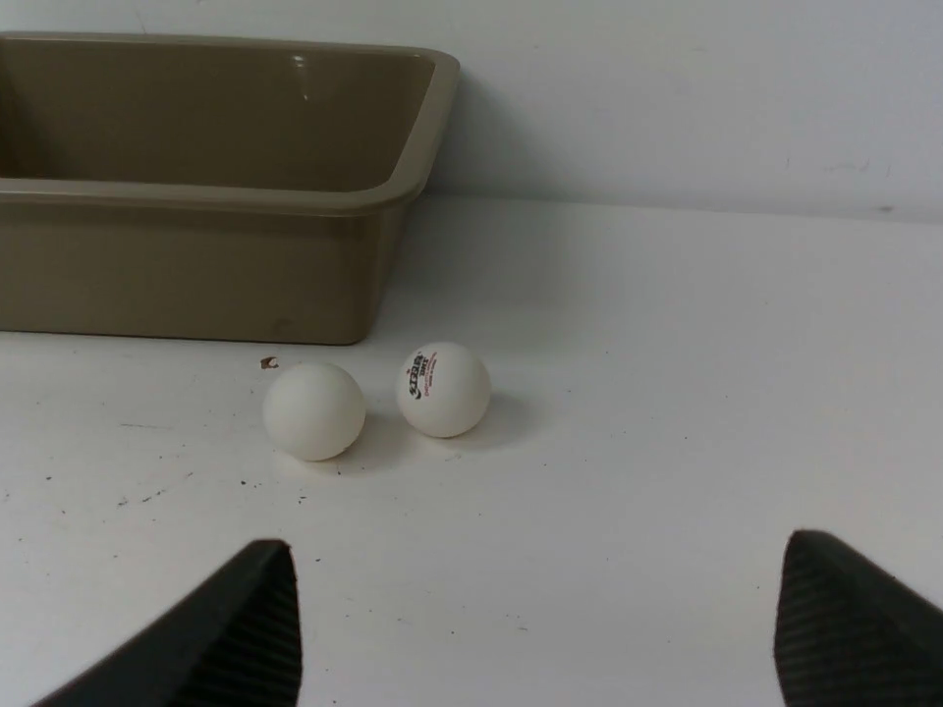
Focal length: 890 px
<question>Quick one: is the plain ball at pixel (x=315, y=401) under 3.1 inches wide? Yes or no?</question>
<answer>Yes.</answer>
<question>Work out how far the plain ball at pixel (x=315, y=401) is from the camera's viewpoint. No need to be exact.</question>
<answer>14 inches.</answer>
